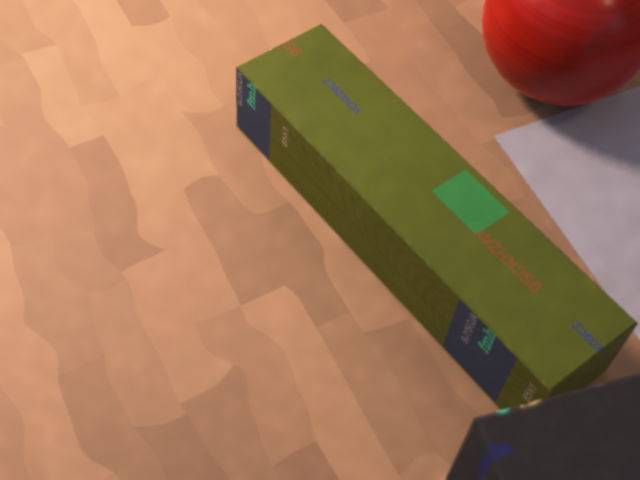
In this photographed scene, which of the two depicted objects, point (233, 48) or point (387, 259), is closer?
point (387, 259)

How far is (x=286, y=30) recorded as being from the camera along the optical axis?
467mm

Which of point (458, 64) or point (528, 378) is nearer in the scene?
point (528, 378)

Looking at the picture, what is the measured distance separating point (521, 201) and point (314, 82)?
0.101 metres

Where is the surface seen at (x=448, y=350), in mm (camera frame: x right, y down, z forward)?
(48, 42, 375)

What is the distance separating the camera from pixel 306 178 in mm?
401

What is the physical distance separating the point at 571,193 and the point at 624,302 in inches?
2.16

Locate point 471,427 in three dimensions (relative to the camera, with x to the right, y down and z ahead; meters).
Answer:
(0.030, 0.037, 0.197)

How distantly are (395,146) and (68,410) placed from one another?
15.5cm

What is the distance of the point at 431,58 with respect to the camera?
0.463m

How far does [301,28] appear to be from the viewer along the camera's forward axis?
0.469m

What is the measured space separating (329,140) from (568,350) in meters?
0.119

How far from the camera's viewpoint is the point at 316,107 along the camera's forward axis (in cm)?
39.1

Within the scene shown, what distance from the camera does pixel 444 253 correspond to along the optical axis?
1.171ft

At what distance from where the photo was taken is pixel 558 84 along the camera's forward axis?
1.360 feet

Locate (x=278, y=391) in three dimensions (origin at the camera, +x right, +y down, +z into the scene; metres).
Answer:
(-0.015, 0.055, 0.364)

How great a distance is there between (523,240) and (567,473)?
0.182 metres

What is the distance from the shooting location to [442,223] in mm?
364

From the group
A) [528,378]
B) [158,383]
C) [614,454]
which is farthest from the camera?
[158,383]

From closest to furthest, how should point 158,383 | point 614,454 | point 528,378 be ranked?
point 614,454, point 528,378, point 158,383

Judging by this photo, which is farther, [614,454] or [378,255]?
[378,255]

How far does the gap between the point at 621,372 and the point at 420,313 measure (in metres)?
0.079

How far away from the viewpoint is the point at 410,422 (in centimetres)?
36.1
